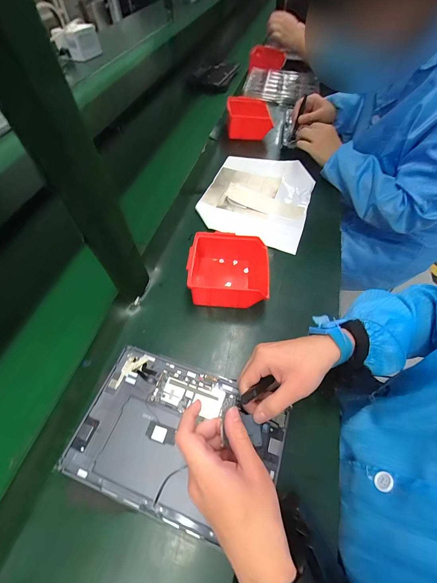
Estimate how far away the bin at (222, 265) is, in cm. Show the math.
Edges: (186, 270), (269, 270)
True span ≈ 14.6 cm
Span in the image = 269 - 186 = 83 px
Focal length ≈ 260 px
Depth = focal length * true span / span in the image = 260 * 14.6 / 83 = 45.7 cm
